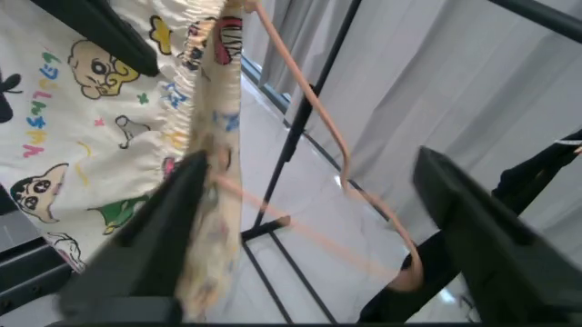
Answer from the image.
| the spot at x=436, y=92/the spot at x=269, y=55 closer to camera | The spot at x=436, y=92 |
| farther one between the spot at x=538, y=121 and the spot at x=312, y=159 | The spot at x=312, y=159 |
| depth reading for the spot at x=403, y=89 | 1.45 meters |
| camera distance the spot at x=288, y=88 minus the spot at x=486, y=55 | 0.88 meters |
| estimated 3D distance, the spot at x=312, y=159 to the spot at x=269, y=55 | 0.79 meters |
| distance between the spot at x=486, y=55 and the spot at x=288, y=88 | 1.19 meters |
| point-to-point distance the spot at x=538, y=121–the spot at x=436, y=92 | 0.40 meters |
